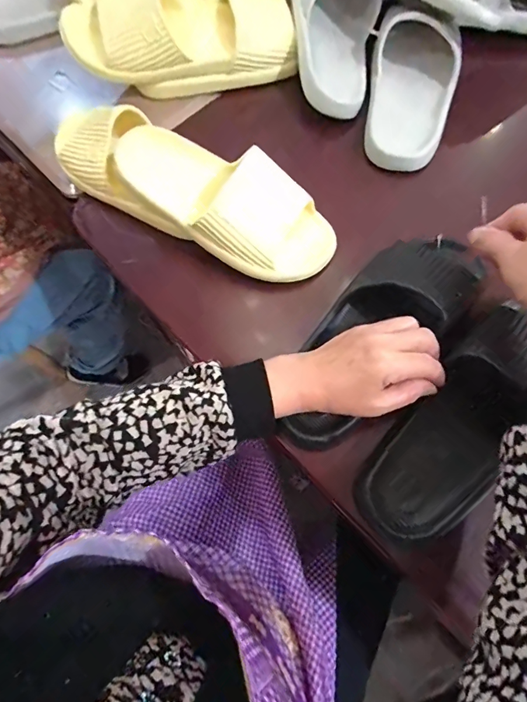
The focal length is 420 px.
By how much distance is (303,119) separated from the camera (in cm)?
55.7

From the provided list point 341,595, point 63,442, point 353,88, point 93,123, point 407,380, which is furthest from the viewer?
point 341,595

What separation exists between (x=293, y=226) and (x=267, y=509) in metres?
0.406

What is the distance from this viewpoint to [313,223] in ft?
1.450

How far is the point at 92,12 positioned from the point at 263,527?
0.718 m

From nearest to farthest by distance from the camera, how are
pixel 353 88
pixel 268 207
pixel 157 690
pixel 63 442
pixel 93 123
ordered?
pixel 157 690 < pixel 63 442 < pixel 268 207 < pixel 93 123 < pixel 353 88

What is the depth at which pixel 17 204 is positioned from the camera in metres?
0.876

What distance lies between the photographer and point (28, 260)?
78.0 cm

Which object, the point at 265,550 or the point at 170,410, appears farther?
the point at 265,550

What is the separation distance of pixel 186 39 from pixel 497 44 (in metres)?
0.448

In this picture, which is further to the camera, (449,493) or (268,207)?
(268,207)

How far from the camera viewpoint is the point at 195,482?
0.595 m

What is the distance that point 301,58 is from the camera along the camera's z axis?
0.531 m

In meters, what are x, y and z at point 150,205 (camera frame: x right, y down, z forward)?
(-0.117, -0.150, 0.428)

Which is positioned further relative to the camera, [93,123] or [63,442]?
[93,123]

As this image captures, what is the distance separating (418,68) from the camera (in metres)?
0.520

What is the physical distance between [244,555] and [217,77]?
0.637 m

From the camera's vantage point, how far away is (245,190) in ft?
1.352

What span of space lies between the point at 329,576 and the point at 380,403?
33.1 centimetres

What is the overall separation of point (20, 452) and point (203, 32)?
59.6 centimetres

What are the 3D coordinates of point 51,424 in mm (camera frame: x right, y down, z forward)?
(-159, 55, 311)

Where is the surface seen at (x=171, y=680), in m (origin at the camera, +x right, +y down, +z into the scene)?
(-0.054, 0.196, 0.247)

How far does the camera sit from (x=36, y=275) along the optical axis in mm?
736
